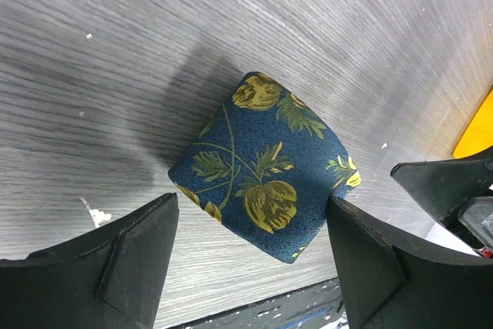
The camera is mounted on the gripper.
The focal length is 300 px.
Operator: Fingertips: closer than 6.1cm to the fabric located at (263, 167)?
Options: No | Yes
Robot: Yes
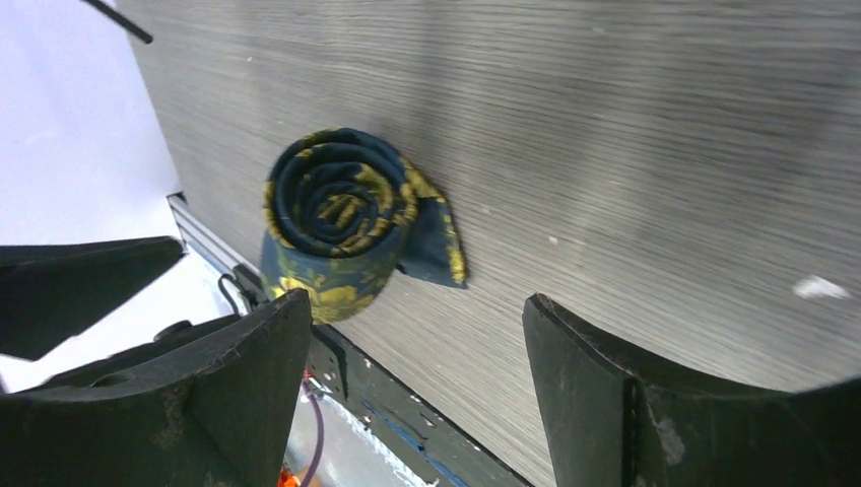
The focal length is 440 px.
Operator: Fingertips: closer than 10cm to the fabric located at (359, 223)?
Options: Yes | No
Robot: Yes
